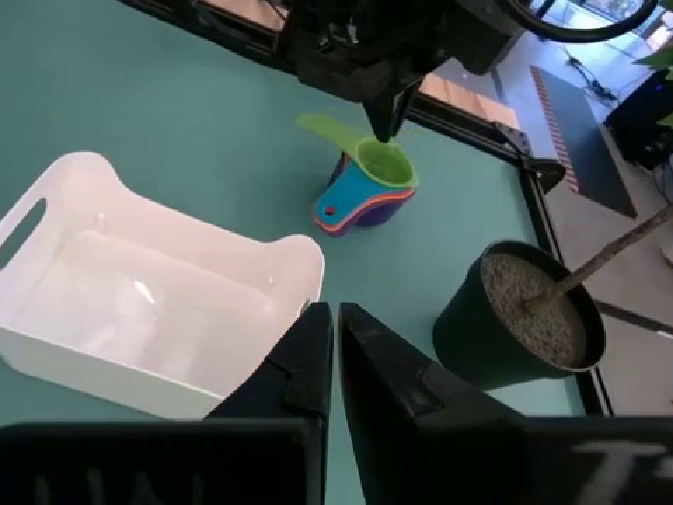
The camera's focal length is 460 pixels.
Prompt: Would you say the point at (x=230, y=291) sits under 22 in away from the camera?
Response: yep

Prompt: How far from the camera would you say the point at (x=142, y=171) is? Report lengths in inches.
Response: 15.9 in

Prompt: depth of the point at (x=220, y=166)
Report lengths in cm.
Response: 44.9 cm

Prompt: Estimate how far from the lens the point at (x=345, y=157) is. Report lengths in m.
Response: 0.455 m

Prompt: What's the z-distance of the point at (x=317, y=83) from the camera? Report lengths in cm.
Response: 29.6 cm

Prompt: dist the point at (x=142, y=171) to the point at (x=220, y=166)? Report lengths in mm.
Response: 77 mm

